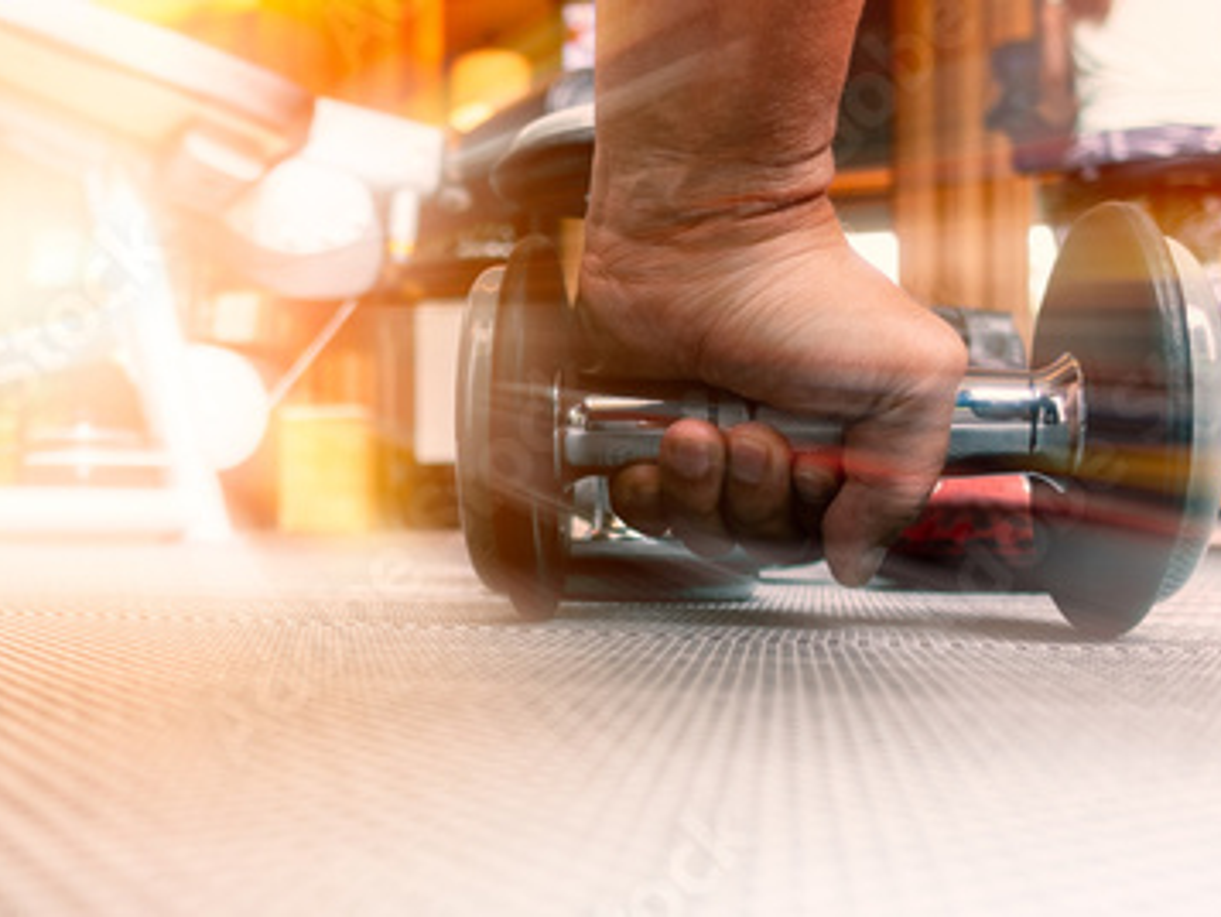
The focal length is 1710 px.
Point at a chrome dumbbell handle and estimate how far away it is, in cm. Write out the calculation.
Position in the image: (979, 419)
Edge pixels: (562, 425), (1082, 419)
Apparent size = sqrt((1082 - 562)^2 + (425 - 419)^2) = 520 px
True size ≈ 14.1 cm
Depth = focal length * true size / apparent size = 1710 * 14.1 / 520 = 46.4 cm
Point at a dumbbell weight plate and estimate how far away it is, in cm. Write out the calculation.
Position in the image: (1133, 422)
Edge pixels: (1123, 631), (1137, 210)
Apparent size = sqrt((1137 - 1123)^2 + (631 - 210)^2) = 421 px
True size ≈ 11.4 cm
Depth = focal length * true size / apparent size = 1710 * 11.4 / 421 = 46.3 cm
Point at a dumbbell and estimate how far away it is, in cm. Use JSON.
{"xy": [1041, 425], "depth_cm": 46.0}
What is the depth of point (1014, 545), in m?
0.535
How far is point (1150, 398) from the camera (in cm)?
45.2
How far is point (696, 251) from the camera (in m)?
0.472
